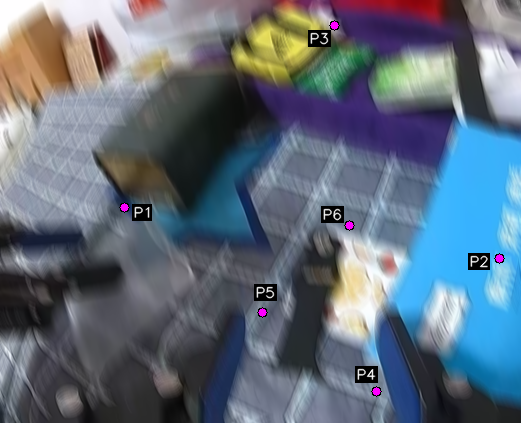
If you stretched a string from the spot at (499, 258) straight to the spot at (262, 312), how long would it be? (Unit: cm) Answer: approx 13.3 centimeters
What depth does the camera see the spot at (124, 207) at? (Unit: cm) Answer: Around 28.7 centimeters.
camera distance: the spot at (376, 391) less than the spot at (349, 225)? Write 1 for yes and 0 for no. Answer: 1
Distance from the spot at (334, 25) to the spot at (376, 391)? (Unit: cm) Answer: Approximately 38.7 centimeters.
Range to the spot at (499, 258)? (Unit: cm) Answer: That's 12.0 centimeters.
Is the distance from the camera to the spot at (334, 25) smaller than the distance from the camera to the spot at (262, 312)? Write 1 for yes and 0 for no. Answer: 0
